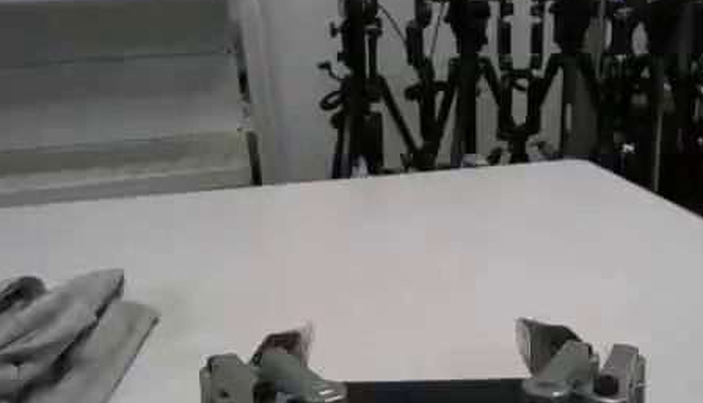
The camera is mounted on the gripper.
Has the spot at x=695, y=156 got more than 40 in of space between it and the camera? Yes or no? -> Yes
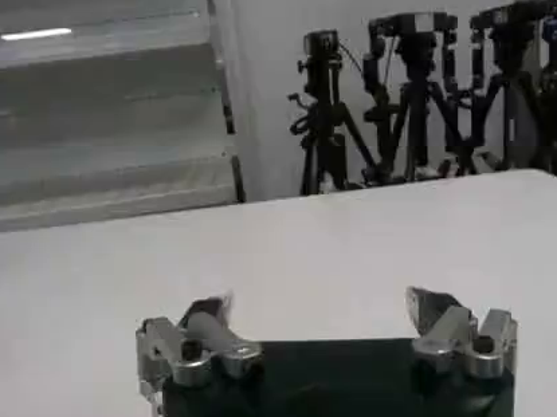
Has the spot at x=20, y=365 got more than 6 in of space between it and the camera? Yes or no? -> Yes
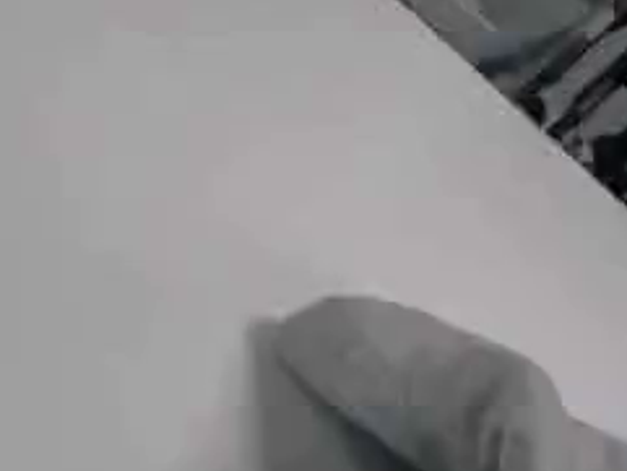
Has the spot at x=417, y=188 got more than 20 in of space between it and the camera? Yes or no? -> No
